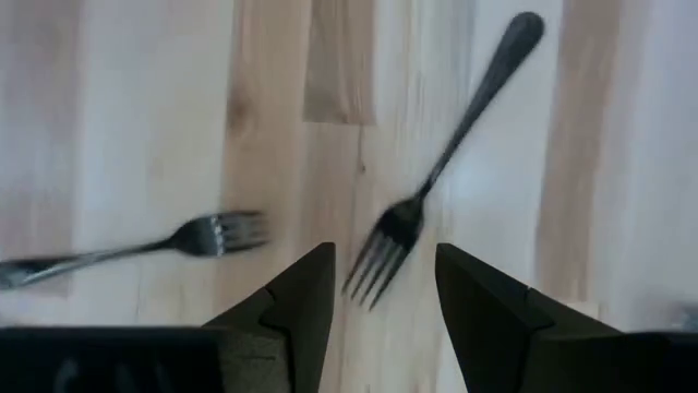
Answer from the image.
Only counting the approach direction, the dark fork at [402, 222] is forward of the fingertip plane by 8.5 centimetres.
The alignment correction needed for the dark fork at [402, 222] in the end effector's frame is 1.7 centimetres to the right and 2.6 centimetres down.
